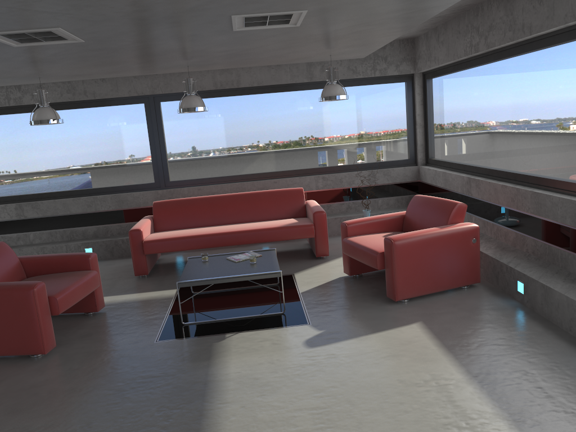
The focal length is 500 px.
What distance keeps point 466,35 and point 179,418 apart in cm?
537

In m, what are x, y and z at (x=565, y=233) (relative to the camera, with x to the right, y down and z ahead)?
(2.52, 0.16, 4.53)

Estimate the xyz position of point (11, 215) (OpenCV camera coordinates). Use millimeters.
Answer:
(-4355, -13, 7858)

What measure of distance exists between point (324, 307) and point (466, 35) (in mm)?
3780

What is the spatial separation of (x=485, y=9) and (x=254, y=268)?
12.6ft

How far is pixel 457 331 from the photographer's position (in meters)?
4.20

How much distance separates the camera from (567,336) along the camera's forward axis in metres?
3.94

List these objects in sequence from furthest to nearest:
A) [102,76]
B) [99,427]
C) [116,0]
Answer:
1. [102,76]
2. [99,427]
3. [116,0]

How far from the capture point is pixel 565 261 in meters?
4.58

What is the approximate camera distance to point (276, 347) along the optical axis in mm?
4175

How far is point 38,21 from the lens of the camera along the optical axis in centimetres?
334

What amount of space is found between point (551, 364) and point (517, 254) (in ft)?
6.07

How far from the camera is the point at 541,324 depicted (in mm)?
4179

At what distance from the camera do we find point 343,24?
436 centimetres

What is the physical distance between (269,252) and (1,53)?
10.5 ft

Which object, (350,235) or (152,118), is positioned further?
(152,118)

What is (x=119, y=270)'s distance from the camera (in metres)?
7.04

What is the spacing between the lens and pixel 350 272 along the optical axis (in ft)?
19.0

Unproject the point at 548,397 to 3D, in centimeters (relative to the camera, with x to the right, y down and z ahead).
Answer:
(164, 115, 314)

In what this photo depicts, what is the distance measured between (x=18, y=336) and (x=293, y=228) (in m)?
3.40

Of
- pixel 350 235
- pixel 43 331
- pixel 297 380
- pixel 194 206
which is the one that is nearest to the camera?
pixel 297 380

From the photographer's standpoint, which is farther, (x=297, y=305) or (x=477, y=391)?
(x=297, y=305)

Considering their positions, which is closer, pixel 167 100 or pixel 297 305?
pixel 297 305
